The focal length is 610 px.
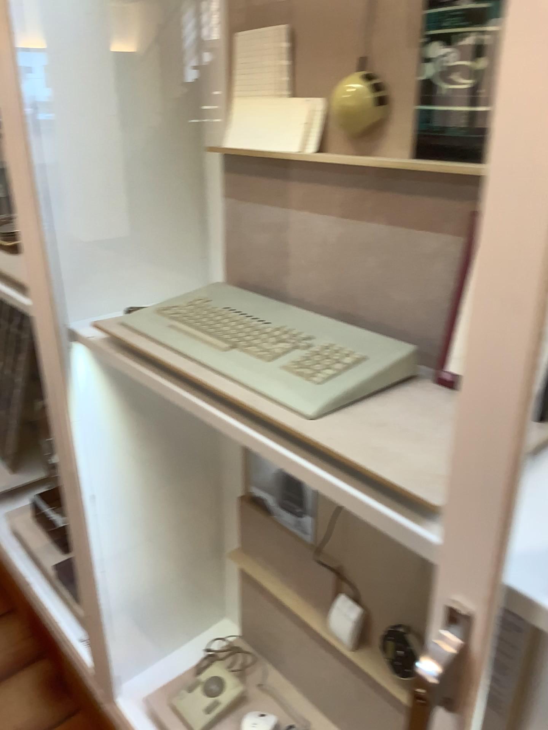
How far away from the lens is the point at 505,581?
1.93 feet

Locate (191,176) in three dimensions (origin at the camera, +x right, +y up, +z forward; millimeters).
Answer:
(-173, 383, 1294)

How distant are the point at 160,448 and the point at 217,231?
0.47 meters

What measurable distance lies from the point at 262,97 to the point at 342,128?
0.18 meters

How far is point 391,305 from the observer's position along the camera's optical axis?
94 centimetres

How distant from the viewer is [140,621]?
151cm

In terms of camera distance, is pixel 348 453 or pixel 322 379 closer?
pixel 348 453

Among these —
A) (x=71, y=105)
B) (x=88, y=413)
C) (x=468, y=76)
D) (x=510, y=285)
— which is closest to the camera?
(x=510, y=285)

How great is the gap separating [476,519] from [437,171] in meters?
0.42

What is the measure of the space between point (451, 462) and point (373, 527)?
463 mm

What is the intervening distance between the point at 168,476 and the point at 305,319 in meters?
0.53

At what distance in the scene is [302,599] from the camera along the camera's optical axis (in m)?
0.86

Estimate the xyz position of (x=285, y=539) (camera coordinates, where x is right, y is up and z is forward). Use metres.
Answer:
(0.02, -0.33, 1.09)

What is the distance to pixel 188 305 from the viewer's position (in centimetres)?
104

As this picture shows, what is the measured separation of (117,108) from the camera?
1121 mm

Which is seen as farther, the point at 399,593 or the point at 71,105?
the point at 399,593

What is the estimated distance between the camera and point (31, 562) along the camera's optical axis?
1.99 meters

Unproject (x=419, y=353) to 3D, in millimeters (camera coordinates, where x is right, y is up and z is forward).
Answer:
(216, 5, 898)

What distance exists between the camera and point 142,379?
93 cm

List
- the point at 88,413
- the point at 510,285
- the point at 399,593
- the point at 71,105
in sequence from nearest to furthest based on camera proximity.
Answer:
the point at 510,285 → the point at 71,105 → the point at 399,593 → the point at 88,413

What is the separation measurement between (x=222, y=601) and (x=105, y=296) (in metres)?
0.84

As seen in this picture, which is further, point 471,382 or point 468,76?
point 468,76

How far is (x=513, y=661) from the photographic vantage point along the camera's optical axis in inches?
38.8
